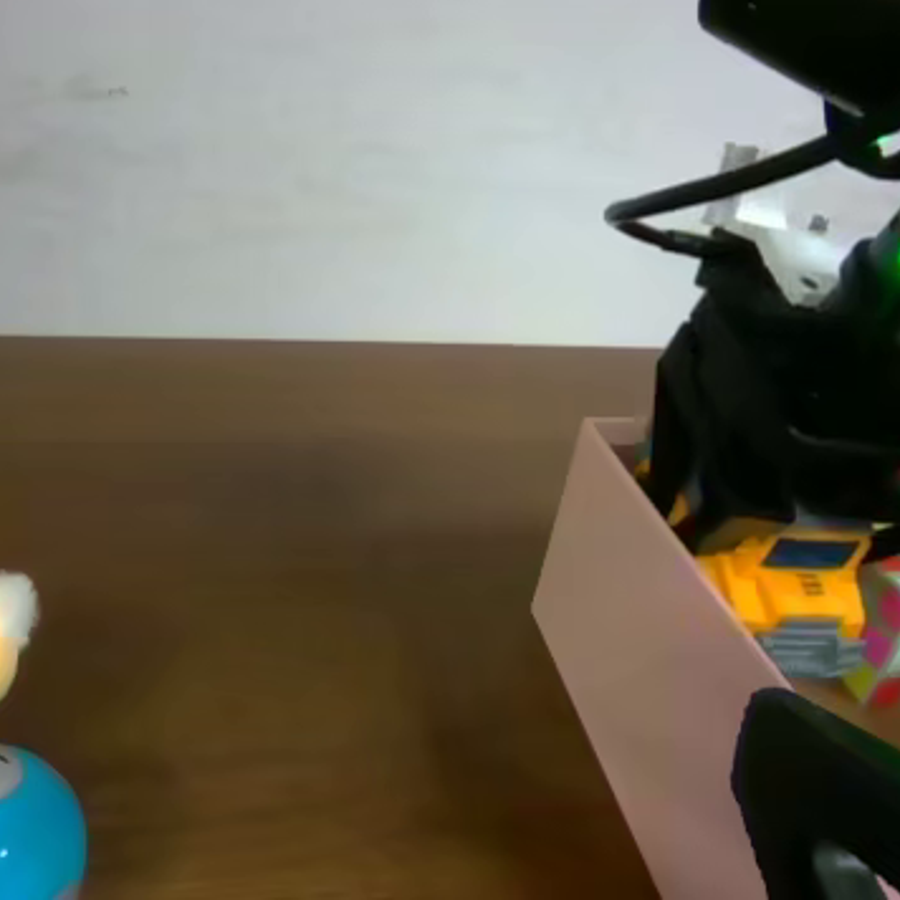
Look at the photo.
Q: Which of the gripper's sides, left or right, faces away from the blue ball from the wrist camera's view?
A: Right.
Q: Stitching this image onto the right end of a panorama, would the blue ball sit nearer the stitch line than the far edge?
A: Yes.
